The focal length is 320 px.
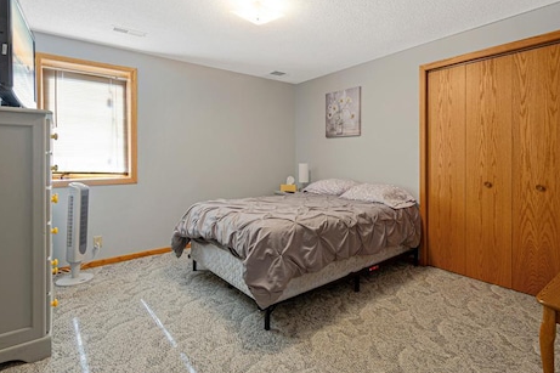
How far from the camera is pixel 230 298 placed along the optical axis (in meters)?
2.71

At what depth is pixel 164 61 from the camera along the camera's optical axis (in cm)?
385

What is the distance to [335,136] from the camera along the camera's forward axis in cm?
430

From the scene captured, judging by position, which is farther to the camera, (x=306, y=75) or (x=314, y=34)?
(x=306, y=75)

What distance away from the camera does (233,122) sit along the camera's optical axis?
4.43m

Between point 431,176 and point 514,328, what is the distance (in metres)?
1.56

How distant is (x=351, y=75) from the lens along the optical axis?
13.1 ft

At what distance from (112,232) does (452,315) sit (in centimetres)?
341

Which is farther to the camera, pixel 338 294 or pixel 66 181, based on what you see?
pixel 66 181

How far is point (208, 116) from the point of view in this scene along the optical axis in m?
4.21

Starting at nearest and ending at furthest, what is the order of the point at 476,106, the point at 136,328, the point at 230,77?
the point at 136,328, the point at 476,106, the point at 230,77

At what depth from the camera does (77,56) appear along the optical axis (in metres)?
3.37

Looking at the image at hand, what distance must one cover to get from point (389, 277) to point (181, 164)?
276 centimetres

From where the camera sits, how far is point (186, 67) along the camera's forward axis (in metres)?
4.00

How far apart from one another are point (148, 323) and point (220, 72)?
3144 millimetres

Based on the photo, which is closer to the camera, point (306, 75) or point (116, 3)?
point (116, 3)

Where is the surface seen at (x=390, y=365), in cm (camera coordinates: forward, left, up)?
(179, -63, -99)

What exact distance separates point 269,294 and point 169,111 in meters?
2.74

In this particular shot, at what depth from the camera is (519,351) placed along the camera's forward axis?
71.7 inches

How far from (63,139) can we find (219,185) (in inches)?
69.2

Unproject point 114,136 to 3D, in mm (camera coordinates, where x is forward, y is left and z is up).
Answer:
(3738, 1853, 582)

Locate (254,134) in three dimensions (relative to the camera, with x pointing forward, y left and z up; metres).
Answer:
(4.64, 0.35, 0.78)

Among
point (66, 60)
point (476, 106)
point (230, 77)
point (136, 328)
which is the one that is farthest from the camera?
point (230, 77)
